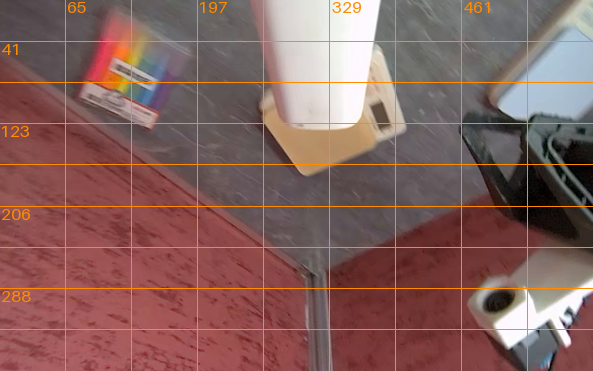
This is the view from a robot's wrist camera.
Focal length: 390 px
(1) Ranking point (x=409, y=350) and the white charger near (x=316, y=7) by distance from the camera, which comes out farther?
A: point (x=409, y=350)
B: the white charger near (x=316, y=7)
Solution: A
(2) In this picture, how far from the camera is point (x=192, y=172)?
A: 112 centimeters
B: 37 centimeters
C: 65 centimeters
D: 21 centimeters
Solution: C
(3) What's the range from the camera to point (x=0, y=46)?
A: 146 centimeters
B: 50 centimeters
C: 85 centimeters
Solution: B
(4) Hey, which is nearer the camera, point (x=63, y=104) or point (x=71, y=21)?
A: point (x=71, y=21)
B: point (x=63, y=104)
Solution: A
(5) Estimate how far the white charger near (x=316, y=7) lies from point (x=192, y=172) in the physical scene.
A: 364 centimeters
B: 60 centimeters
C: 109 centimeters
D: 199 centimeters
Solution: B
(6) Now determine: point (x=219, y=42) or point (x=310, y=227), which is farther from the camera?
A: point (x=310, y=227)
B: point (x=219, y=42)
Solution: A
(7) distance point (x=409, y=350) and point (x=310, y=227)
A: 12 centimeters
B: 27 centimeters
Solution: B
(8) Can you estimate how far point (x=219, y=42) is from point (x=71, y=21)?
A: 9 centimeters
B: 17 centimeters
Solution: B
